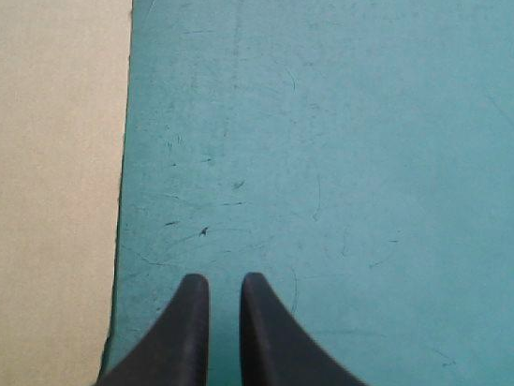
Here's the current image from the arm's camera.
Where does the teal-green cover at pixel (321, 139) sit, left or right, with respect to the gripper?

Right, I think.

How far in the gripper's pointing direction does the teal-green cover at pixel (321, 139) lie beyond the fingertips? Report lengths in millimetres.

157 mm more.

